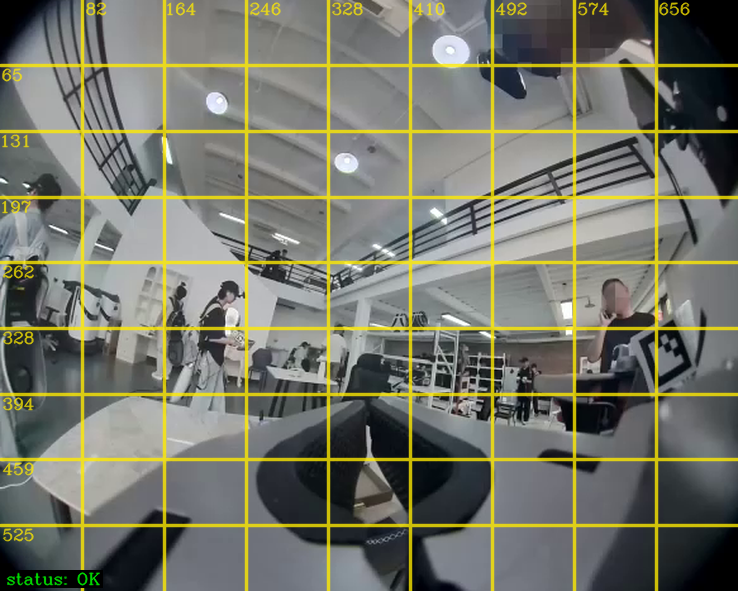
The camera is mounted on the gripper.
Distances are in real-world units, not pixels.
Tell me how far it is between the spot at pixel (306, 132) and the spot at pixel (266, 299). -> About 4.31 m
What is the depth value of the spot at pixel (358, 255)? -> About 7.57 m
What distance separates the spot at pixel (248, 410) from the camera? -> About 2.31 m
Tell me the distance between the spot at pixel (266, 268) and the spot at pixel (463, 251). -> About 5.36 m
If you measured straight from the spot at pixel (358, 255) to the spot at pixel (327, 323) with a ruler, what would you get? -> About 2.98 m
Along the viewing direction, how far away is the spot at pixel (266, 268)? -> About 5.42 m
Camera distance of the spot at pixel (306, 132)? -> About 3.84 m
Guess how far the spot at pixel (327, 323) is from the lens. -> About 6.74 m
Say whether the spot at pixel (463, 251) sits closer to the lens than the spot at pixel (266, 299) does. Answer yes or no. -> Yes
